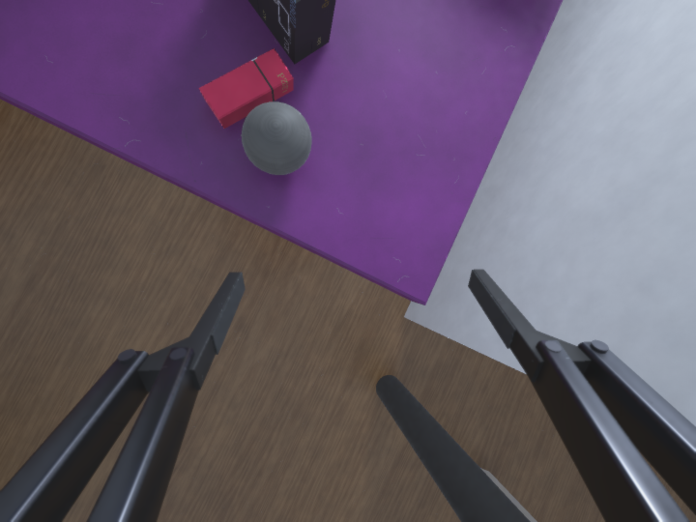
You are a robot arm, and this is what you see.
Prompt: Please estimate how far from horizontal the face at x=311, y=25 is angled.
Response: 90 deg

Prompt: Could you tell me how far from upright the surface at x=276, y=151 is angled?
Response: 51 deg

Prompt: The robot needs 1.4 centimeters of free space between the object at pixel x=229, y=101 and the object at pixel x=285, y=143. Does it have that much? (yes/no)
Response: No

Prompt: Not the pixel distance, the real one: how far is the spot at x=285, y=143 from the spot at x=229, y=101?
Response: 5.0 centimeters

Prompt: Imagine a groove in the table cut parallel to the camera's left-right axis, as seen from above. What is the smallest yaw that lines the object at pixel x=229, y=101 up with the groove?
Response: 34 deg

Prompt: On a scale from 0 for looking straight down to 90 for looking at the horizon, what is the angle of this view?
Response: 10 deg

